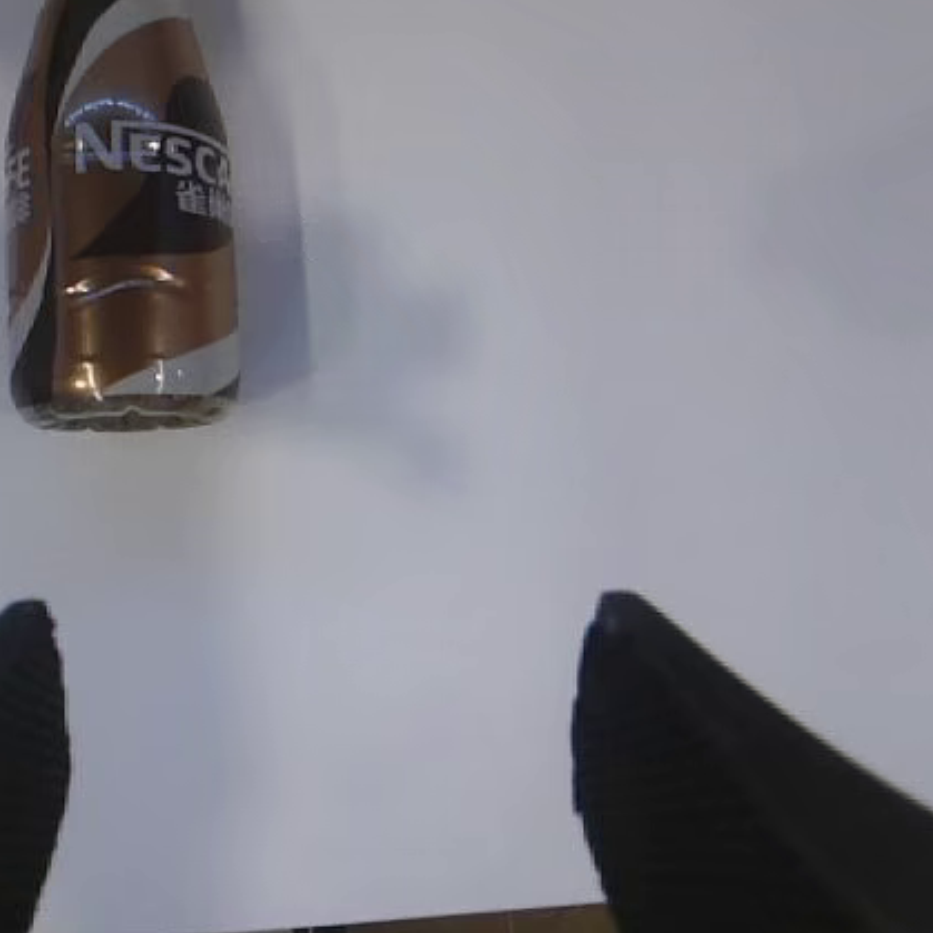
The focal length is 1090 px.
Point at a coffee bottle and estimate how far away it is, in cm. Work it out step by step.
Position in the image: (119, 150)
Edges: (6, 170), (227, 164)
Apparent span = sqrt((227 - 6)^2 + (170 - 164)^2) = 221 px
Real span ≈ 5.4 cm
Distance = focal length * real span / apparent span = 1090 * 5.4 / 221 = 26.6 cm
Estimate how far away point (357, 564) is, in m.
0.31
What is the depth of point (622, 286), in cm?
31.3
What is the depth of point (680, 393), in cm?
31.1
